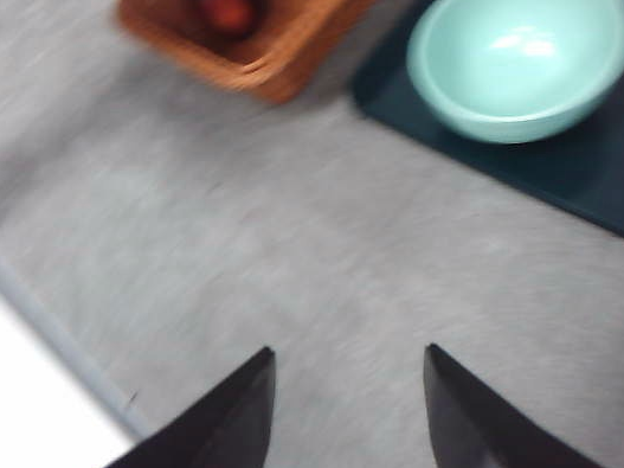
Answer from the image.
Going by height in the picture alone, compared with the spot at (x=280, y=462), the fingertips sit higher.
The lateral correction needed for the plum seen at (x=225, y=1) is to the left.
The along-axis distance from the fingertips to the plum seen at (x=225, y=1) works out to 0.361 m.
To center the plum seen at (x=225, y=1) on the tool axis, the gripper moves 0.097 m to the left and 0.091 m up.
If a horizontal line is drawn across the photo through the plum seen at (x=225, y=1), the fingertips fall below it.
